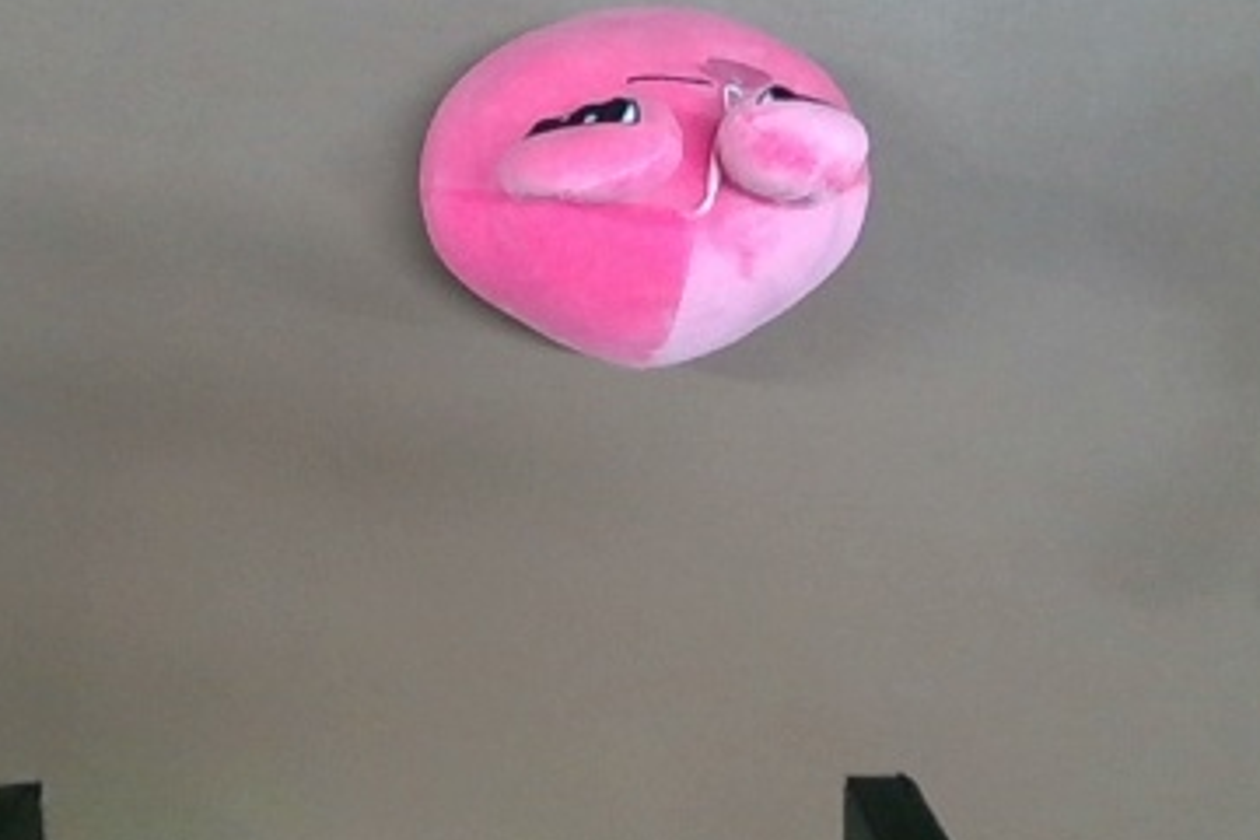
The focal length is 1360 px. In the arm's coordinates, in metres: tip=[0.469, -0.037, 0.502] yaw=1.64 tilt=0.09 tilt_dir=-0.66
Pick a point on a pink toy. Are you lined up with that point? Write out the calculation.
Pink toy: pixel (631, 183)
Where the gripper would land: (556, 284)
Error right in the image ≈ 0.029 m
Error up in the image ≈ 0.044 m
Image right, in the arm's axes = (cos(yaw), sin(yaw)) = (cos(1.64), sin(1.64)) = (-0.069, 0.998)
Image up, in the arm's axes = (-sin(yaw), cos(yaw)) = (-0.998, -0.069)
Move = error right × image right + error up × image up = 0.029 × (-0.069, 0.998) + 0.044 × (-0.998, -0.069) = (-0.046, 0.026) m
New position = tip + move = (0.469, -0.037) + (-0.046, 0.026) = (0.423, -0.011) m
Length of the move = √((-0.046)² + 0.026²) = 0.053 m
Lined up (within 0.02 m)? 0.053 ≥ 0.02, so no
